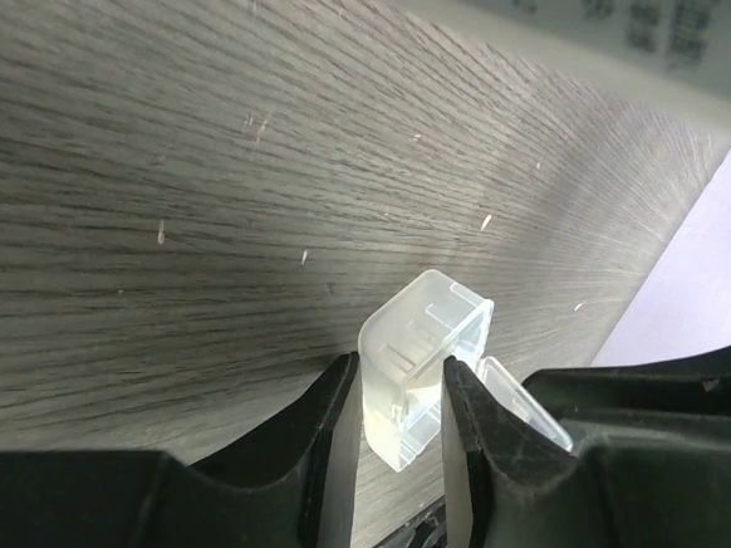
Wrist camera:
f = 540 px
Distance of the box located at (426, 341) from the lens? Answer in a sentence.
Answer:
The box located at (426, 341) sits 0.142 m from the camera.
